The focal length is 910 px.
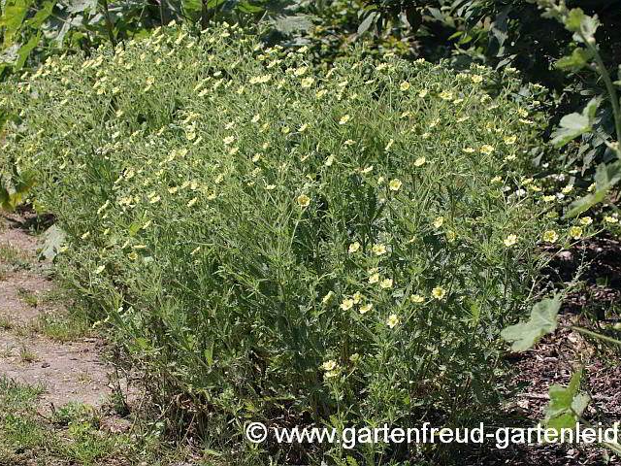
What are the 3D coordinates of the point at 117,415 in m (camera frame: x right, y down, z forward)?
(-0.72, 0.68, 3.38)

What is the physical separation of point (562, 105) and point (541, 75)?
0.19 metres

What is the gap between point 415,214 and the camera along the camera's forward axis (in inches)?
101

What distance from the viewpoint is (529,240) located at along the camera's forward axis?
2.64 m

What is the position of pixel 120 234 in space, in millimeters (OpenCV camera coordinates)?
(-663, 5, 3182)

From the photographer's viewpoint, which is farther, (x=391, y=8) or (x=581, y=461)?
(x=391, y=8)

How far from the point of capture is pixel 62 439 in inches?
125

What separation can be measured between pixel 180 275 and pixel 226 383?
1.22 ft

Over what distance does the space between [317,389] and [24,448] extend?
3.66 ft

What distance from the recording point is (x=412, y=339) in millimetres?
2558

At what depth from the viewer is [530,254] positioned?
2.62m

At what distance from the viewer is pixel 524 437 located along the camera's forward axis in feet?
9.68

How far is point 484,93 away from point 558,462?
1.28m

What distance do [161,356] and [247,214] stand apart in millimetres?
673

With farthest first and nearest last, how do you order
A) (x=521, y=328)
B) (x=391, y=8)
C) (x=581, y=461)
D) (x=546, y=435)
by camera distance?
(x=391, y=8) > (x=581, y=461) > (x=546, y=435) > (x=521, y=328)

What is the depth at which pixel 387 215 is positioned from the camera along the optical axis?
8.86 ft

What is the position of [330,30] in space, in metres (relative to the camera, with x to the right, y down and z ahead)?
(0.17, -1.74, 7.79)

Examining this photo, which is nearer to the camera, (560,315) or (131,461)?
(131,461)

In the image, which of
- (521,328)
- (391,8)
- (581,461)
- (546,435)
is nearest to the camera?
(521,328)

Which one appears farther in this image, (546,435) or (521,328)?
(546,435)

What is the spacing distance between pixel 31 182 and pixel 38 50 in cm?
137

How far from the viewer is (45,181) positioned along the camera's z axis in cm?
424

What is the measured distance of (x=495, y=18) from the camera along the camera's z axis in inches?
147
